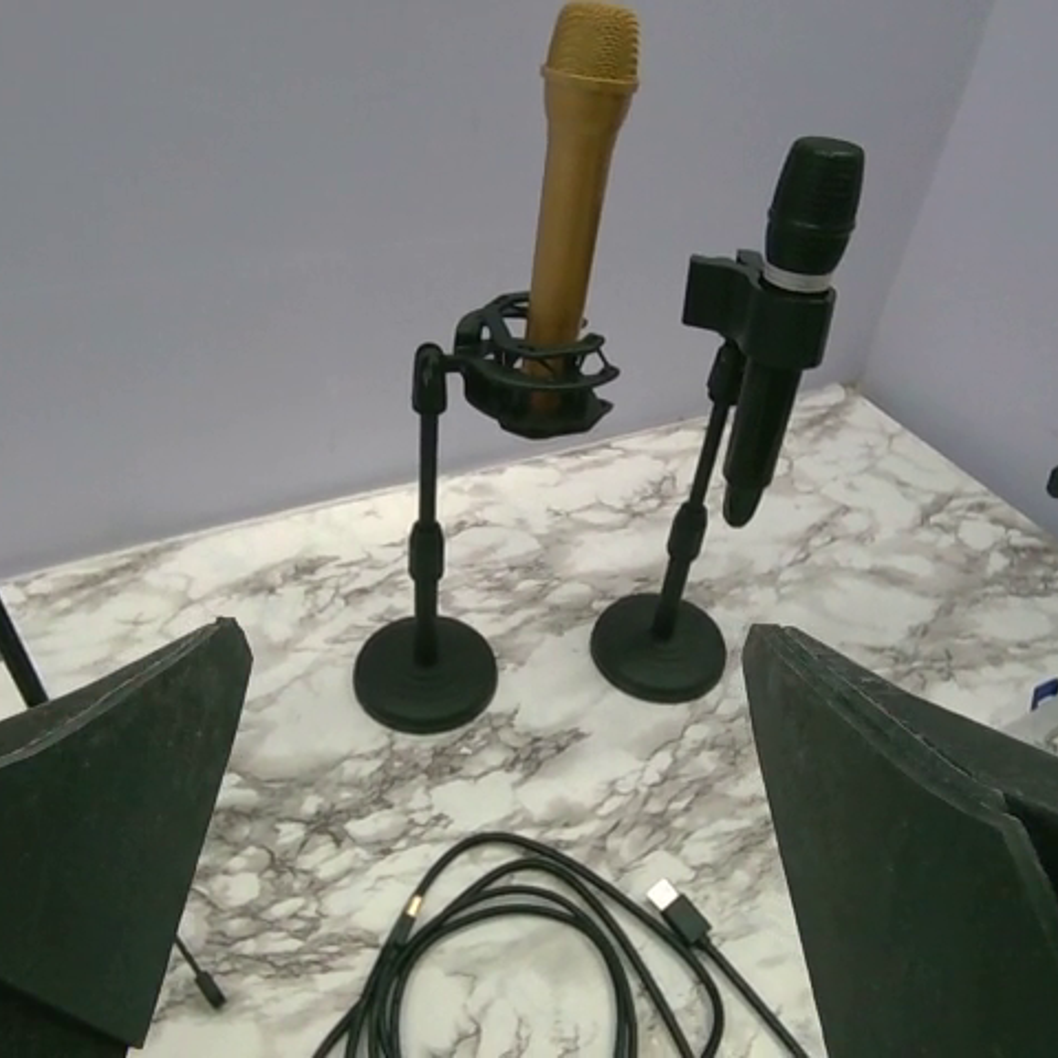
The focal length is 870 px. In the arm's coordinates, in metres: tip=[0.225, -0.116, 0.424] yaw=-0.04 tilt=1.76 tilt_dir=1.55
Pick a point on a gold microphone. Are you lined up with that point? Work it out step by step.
Gold microphone: at (591, 60)
Spot straight below the gripper: below the image
Offset right in the image ≈ 0.030 m
Offset up in the image ≈ 0.359 m
Image right, in the arm's axes = (cos(yaw), sin(yaw)) = (cos(-0.04), sin(-0.04)) = (0.999, -0.040)
Image up, in the arm's axes = (-sin(yaw), cos(yaw)) = (0.040, 0.999)
Move = offset right × image right + offset up × image up = 0.030 × (0.999, -0.040) + 0.359 × (0.040, 0.999) = (0.044, 0.357) m
New position = tip + move = (0.225, -0.116) + (0.044, 0.357) = (0.269, 0.241) m
Length of the move = √(0.044² + 0.357²) = 0.360 m
Lined up (within 0.02 m)? 0.360 ≥ 0.02, so no
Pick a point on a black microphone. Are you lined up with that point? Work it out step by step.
Black microphone: at (823, 175)
Spot straight below the gripper: below the image
Offset right in the image ≈ 0.148 m
Offset up in the image ≈ 0.338 m
Image right, in the arm's axes = (cos(yaw), sin(yaw)) = (cos(-0.04), sin(-0.04)) = (0.999, -0.040)
Image up, in the arm's axes = (-sin(yaw), cos(yaw)) = (0.040, 0.999)
Move = offset right × image right + offset up × image up = 0.148 × (0.999, -0.040) + 0.338 × (0.040, 0.999) = (0.161, 0.332) m
New position = tip + move = (0.225, -0.116) + (0.161, 0.332) = (0.386, 0.216) m
Length of the move = √(0.161² + 0.332²) = 0.369 m
Lined up (within 0.02 m)? 0.369 ≥ 0.02, so no
